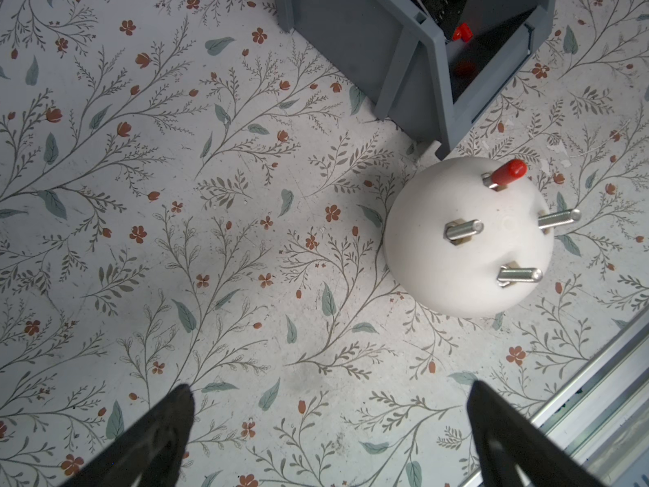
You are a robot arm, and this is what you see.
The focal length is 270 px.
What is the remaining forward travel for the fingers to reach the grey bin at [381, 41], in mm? 205
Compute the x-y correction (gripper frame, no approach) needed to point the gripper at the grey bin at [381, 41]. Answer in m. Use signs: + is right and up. [+0.045, +0.123]
